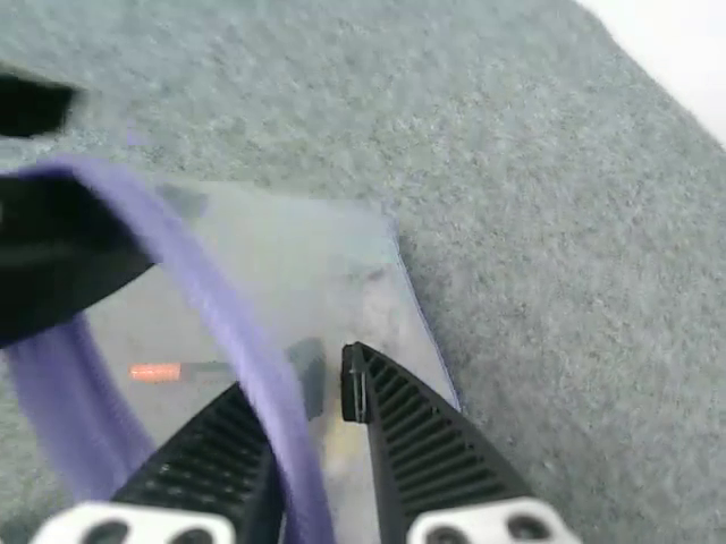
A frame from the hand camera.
Out of the spot at pixel (x=377, y=269) and the spot at pixel (x=514, y=151), which one is the farther away? The spot at pixel (x=514, y=151).
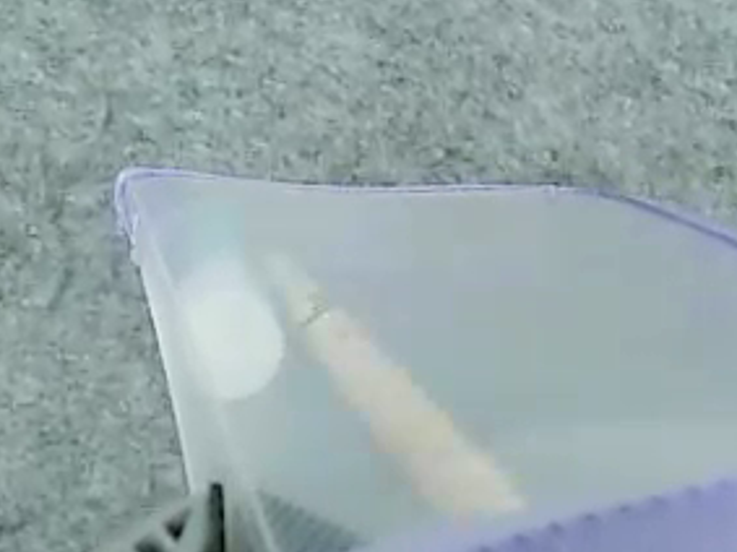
Out of the spot at pixel (x=542, y=71) and the spot at pixel (x=9, y=331), which one is the farther away? The spot at pixel (x=542, y=71).
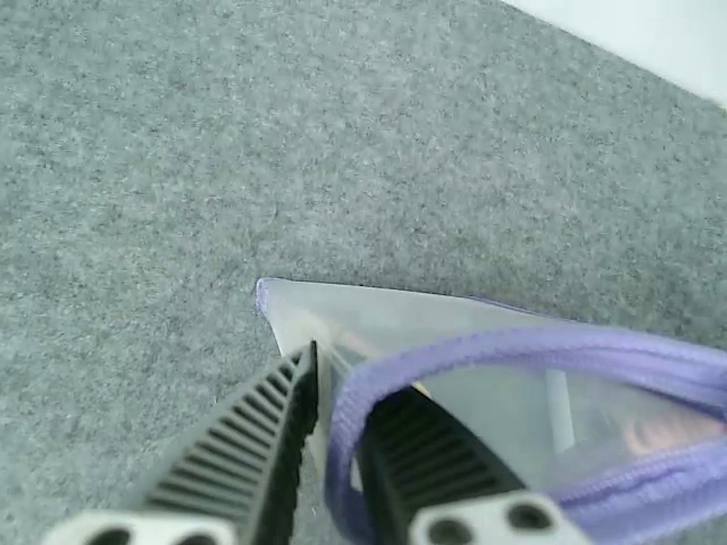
Out of the spot at pixel (x=80, y=453) and the spot at pixel (x=110, y=191), which one is the farther away? The spot at pixel (x=110, y=191).
